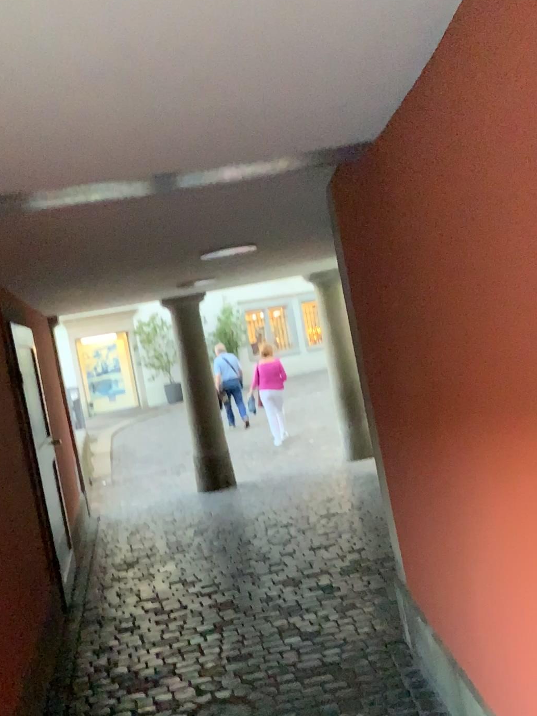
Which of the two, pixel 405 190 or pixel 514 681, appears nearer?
pixel 514 681

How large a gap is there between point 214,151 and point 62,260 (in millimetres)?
2336

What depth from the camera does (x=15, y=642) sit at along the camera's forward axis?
351 centimetres

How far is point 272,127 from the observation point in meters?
2.27

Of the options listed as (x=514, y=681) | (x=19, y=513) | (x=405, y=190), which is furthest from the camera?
(x=19, y=513)

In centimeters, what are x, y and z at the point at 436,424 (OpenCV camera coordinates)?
(48, 19, 242)

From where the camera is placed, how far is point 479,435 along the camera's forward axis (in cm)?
197

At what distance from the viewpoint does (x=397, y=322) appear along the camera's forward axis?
268cm

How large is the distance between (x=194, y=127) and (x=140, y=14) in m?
0.78

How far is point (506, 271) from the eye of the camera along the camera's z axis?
1.58m

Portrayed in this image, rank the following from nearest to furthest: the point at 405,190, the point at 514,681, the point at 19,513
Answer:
the point at 514,681, the point at 405,190, the point at 19,513

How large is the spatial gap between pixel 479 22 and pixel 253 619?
11.2ft

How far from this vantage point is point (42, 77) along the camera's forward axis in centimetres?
152

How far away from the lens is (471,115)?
1602 millimetres

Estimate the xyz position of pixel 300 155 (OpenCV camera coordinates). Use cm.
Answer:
(10, -66, 274)

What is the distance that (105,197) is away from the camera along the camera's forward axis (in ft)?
10.1

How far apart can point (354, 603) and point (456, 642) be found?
5.16 ft

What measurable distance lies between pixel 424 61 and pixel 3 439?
3076 mm

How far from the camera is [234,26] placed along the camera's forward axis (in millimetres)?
1450

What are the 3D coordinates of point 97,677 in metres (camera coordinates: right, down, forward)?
(-0.78, 1.46, 3.73)

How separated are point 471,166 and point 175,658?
2930 millimetres
